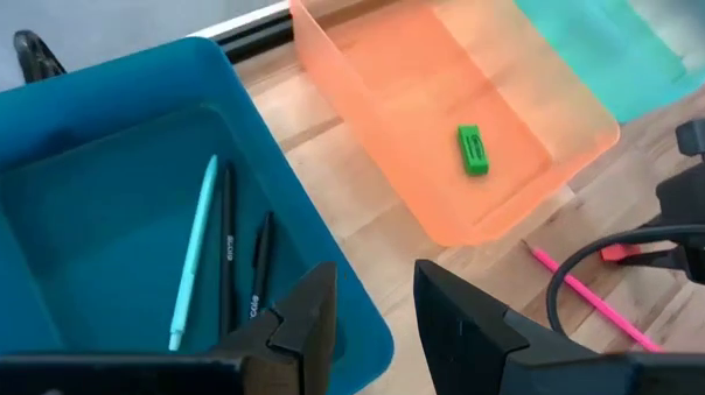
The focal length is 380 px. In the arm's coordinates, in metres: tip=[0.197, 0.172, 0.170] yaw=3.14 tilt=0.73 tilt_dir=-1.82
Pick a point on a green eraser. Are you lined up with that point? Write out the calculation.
Green eraser: at (473, 150)
Going straight down, the gripper lands at: (309, 324)
Offset right in the picture ≈ 0.148 m
Offset up in the picture ≈ 0.157 m
Picture right, in the arm's axes = (cos(yaw), sin(yaw)) = (cos(3.14), sin(3.14)) = (-1.000, 0.002)
Picture up, in the arm's axes = (-sin(yaw), cos(yaw)) = (-0.002, -1.000)
Move = offset right * picture right + offset up * picture up = 0.148 * (-1.000, 0.002) + 0.157 * (-0.002, -1.000) = (-0.148, -0.157) m
New position = tip + move = (0.197, 0.172) + (-0.148, -0.157) = (0.049, 0.015) m
Distance to move = sqrt((-0.148)^2 + (-0.157)^2) = 0.216 m
Lined up (within 0.02 m)? 0.216 >= 0.02, so no
